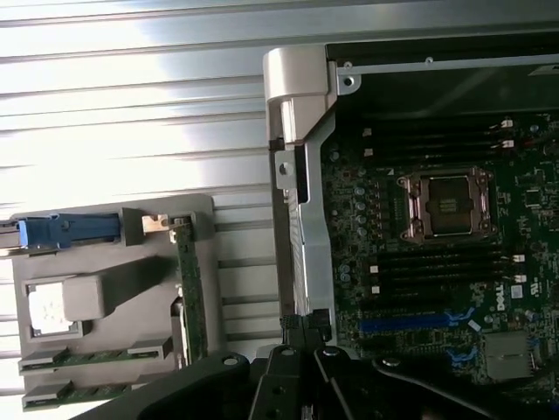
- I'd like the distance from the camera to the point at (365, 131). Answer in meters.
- About 0.340 m.
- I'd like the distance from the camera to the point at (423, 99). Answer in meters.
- About 0.300 m.
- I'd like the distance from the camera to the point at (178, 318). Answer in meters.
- About 0.290 m.
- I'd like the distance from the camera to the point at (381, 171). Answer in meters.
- About 0.355 m.
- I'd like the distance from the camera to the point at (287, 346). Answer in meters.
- About 0.109 m.
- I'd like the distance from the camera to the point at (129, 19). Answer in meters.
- About 0.372 m.
